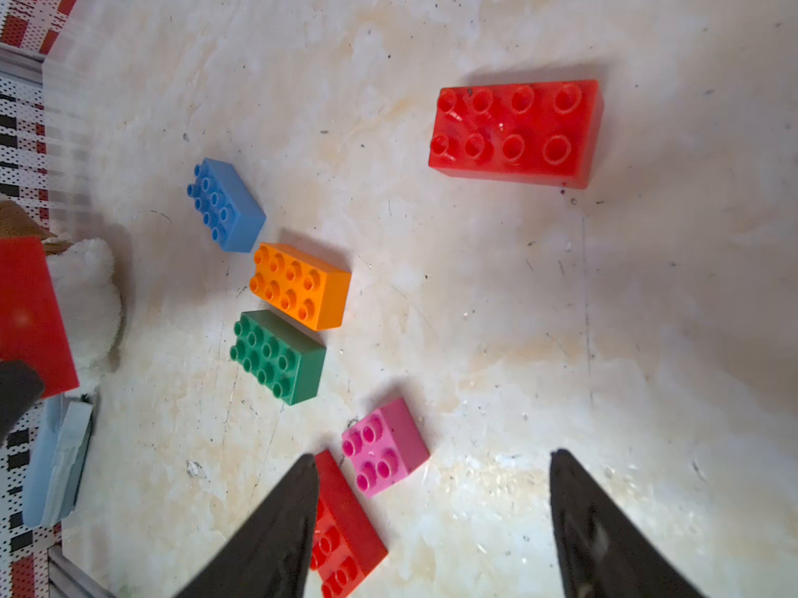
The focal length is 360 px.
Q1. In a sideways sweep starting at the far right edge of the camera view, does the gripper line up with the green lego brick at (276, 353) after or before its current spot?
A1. After.

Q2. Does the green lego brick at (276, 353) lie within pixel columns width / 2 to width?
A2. No.

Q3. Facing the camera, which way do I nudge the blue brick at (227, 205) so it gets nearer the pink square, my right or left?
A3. Left.

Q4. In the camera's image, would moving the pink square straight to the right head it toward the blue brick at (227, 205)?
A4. No.

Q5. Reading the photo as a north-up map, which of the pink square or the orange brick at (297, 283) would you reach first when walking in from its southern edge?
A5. The pink square.

